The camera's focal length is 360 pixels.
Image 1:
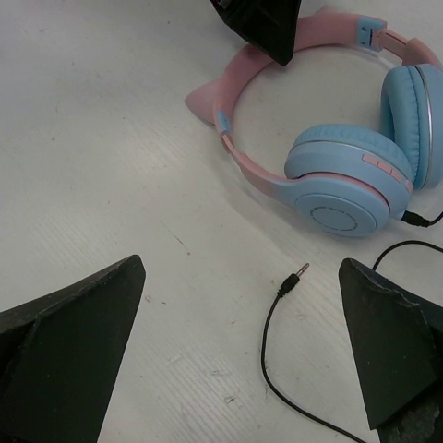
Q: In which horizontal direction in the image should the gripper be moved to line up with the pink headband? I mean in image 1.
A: right
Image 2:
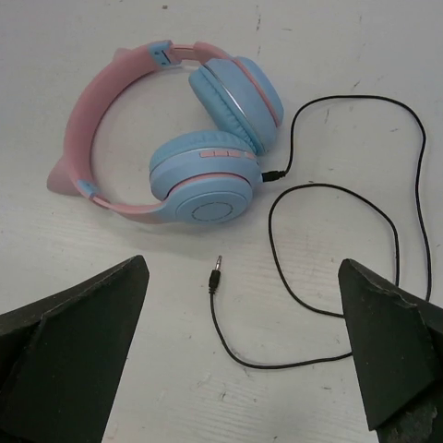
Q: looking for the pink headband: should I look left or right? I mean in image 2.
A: left
